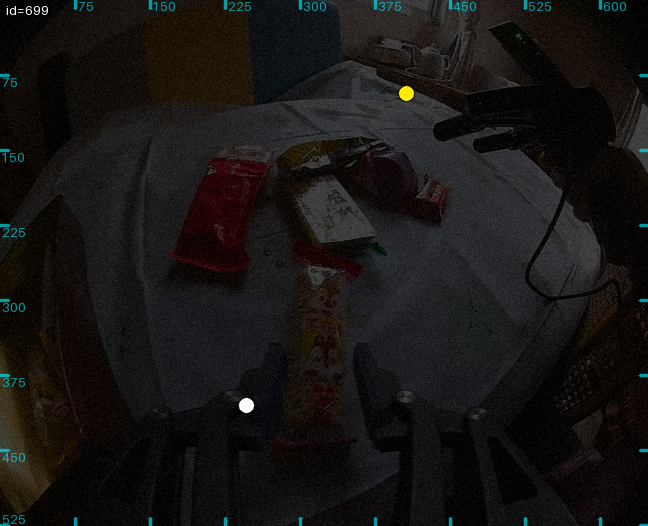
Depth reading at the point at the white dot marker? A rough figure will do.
0.07 m.
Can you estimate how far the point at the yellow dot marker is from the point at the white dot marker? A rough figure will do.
0.86 m.
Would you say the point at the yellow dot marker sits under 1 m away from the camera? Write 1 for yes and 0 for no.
1
